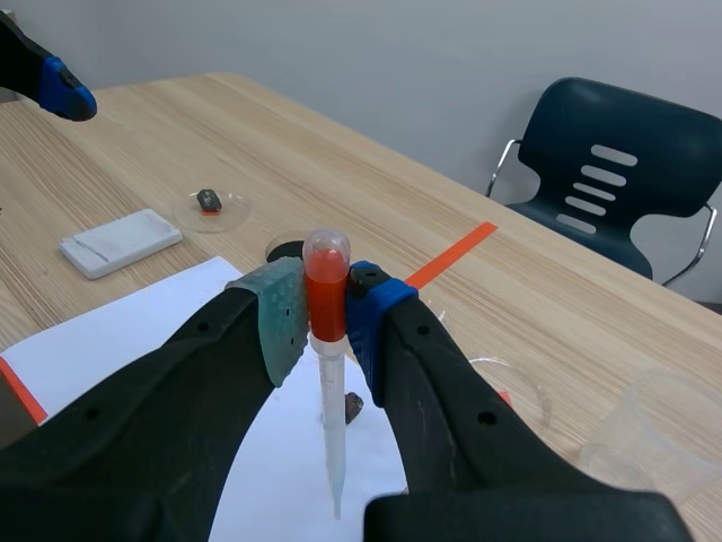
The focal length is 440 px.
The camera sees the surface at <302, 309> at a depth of 120 mm.
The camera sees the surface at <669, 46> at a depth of 1016 mm.
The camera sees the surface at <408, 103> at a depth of 1239 mm.
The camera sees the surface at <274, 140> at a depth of 717 mm.
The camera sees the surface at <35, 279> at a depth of 414 mm.
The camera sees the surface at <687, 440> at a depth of 343 mm.
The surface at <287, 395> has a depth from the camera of 364 mm.
